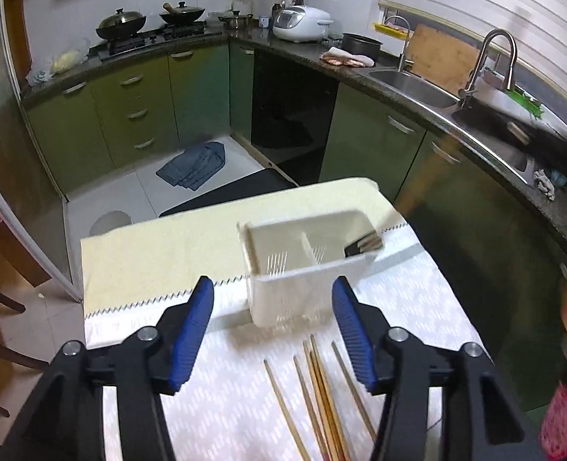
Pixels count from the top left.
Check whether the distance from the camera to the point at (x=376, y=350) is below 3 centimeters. nope
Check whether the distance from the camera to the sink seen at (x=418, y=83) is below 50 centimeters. nope
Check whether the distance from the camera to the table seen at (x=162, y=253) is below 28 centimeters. nope
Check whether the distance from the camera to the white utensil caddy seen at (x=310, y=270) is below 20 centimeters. nope
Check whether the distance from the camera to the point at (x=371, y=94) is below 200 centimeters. yep
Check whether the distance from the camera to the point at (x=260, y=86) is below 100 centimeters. nope
